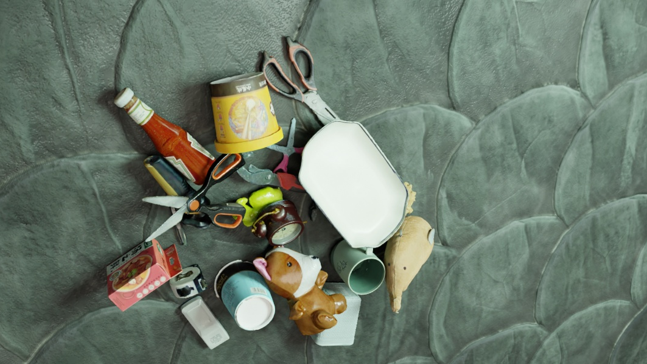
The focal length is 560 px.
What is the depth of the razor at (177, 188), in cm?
99.0
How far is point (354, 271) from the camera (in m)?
1.103
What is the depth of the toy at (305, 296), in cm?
108.3
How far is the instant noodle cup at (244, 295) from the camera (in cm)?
109.5
